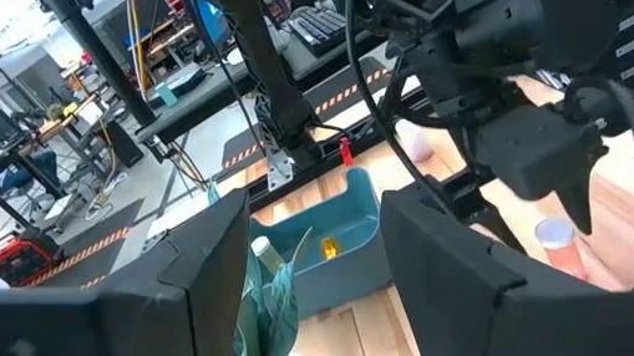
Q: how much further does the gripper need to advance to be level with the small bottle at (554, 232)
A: 17.6 cm
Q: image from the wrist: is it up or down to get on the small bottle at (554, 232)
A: down
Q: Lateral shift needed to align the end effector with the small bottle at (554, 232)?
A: 20.7 cm right
